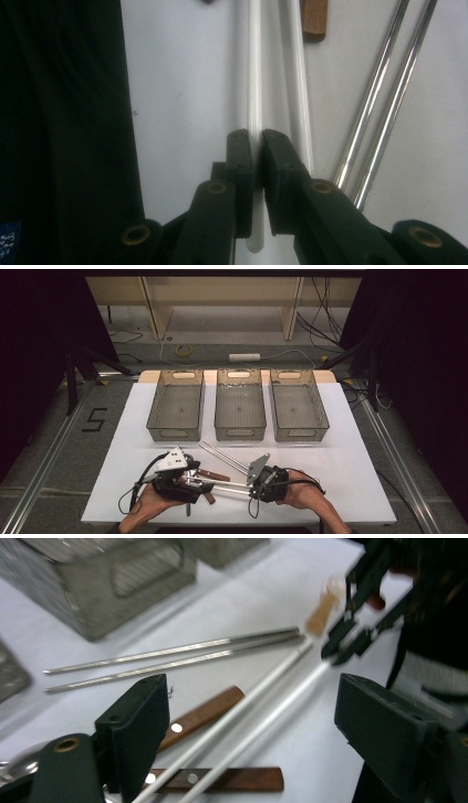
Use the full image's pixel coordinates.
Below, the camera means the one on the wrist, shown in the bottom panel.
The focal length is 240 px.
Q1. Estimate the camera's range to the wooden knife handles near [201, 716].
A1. 17.9 cm

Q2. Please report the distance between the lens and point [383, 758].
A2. 7.4 cm

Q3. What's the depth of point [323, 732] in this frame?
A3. 19.8 cm

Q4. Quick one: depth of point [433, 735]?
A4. 6.2 cm

